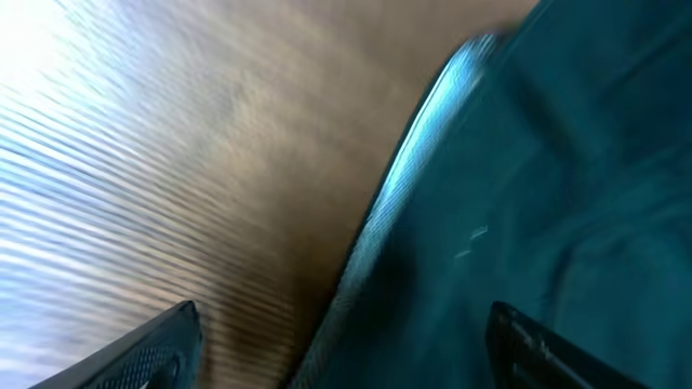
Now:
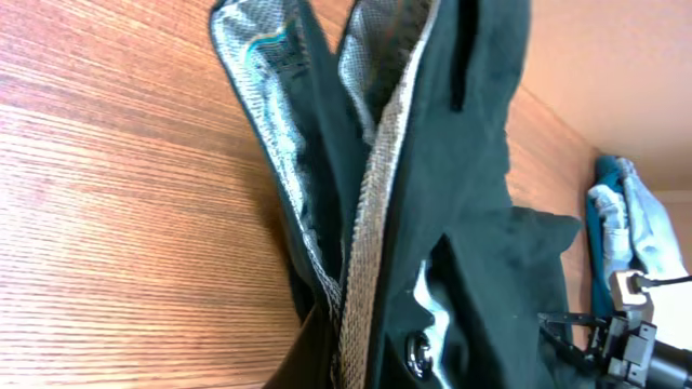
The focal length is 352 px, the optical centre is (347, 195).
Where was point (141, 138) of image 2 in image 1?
[365, 66]
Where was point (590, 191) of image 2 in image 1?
out of view
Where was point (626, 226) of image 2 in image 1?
out of view
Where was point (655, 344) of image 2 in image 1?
out of view
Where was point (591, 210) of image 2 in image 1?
out of view
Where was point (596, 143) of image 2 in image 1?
out of view
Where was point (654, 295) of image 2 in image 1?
out of view
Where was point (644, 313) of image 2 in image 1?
out of view
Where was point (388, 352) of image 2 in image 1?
on the gripper
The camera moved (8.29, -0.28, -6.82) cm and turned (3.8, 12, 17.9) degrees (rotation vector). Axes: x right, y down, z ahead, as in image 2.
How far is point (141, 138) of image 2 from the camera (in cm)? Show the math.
In image 1: (365, 66)
Lens distortion: small
With the camera's turn undone = (365, 66) rotated by (-3.8, -12, -17.9) degrees = (255, 101)
Parallax in x = 255 - 141 = 114 px
Pixels from centre = 255 - 347 = -92 px
Depth = (focal length * move right - pixels from centre * move ahead) / parallax = (352 * 8.29 - (-92) * (-6.82)) / 114 = (2918.08 - 627.44) / 114 = 2290.64 / 114 = 20.1 cm
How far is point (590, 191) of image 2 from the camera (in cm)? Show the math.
In image 1: out of view, so can't triangulate
Depth by eye: about 60.3 cm
